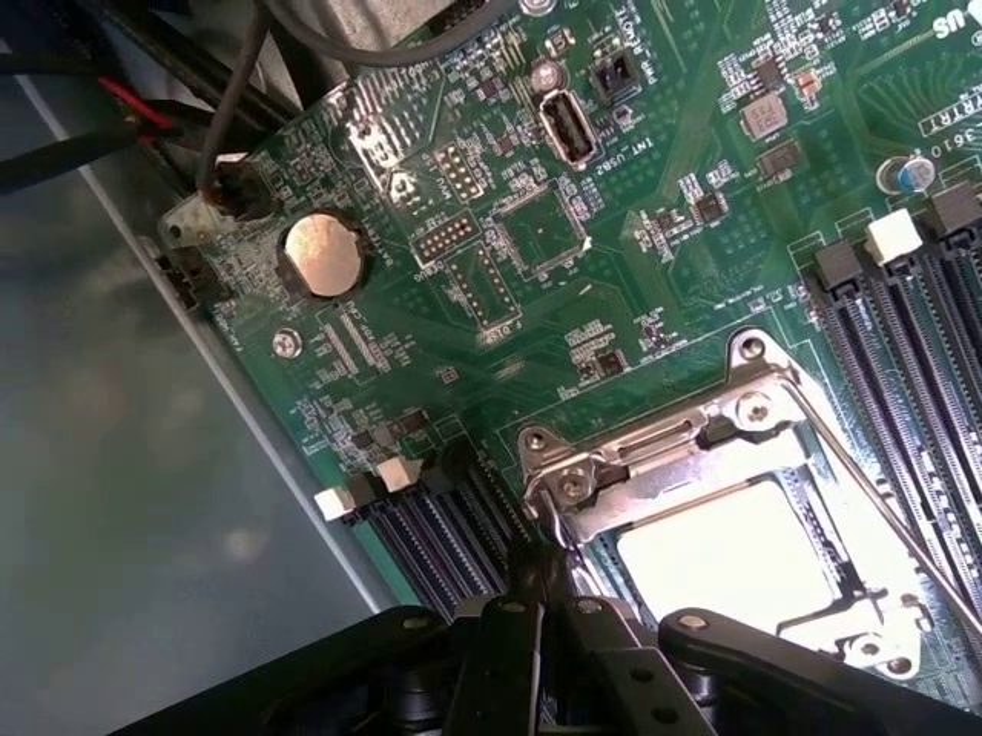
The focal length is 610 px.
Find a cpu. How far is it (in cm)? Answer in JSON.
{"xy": [735, 555], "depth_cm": 14.6}
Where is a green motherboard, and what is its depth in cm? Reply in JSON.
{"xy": [614, 246], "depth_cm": 13.6}
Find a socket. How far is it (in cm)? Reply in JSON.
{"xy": [723, 506], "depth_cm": 14.3}
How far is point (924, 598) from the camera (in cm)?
14.7
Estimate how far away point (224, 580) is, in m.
0.135
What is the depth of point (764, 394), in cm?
13.5
